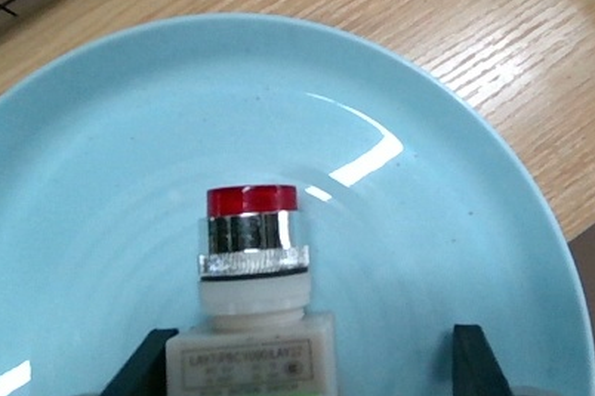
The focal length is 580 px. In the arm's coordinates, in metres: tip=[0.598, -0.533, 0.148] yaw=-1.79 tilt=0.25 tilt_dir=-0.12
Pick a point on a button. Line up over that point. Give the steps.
Button: pixel (253, 275)
Where the gripper would land: (317, 348)
Gap right in the image ~ -0.013 m
Gap up in the image ~ 0.024 m
Image right, in the arm's axes = (cos(yaw), sin(yaw)) = (cos(-1.79), sin(-1.79)) = (-0.217, -0.976)
Image up, in the arm's axes = (-sin(yaw), cos(yaw)) = (0.976, -0.217)
Move = gap right * image right + gap up * image up = -0.013 * (-0.217, -0.976) + 0.024 * (0.976, -0.217) = (0.026, 0.007) m
Target = tip + move = (0.598, -0.533) + (0.026, 0.007) = (0.624, -0.526) m
Length of the move = sqrt(0.026**2 + 0.007**2) = 0.027 m
Lined up to begin with (within 0.02 m)? 0.027 >= 0.02, so no
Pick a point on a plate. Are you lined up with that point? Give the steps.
Plate: pixel (40, 200)
Where the gripper would land: (317, 348)
Gap right in the image ~ -0.078 m
Gap up in the image ~ 0.043 m
Image right, in the arm's axes = (cos(yaw), sin(yaw)) = (cos(-1.79), sin(-1.79)) = (-0.217, -0.976)
Image up, in the arm's axes = (-sin(yaw), cos(yaw)) = (0.976, -0.217)
Move = gap right * image right + gap up * image up = -0.078 * (-0.217, -0.976) + 0.043 * (0.976, -0.217) = (0.059, 0.067) m
Target = tip + move = (0.598, -0.533) + (0.059, 0.067) = (0.657, -0.466) m
Length of the move = sqrt(0.059**2 + 0.067**2) = 0.089 m
Lined up (within 0.02 m)? 0.089 >= 0.02, so no
